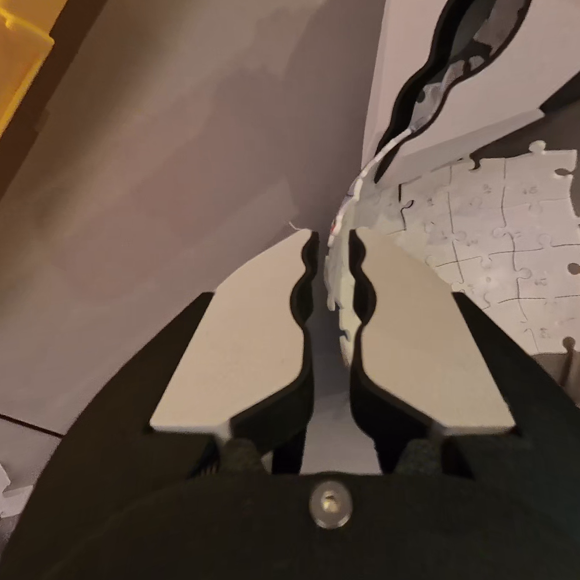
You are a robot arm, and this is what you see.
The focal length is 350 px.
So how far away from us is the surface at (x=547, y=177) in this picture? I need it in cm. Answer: 14.0
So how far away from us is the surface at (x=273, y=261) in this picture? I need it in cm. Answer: 10.7
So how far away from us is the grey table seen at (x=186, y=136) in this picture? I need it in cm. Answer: 15.3
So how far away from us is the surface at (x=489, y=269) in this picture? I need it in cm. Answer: 16.1
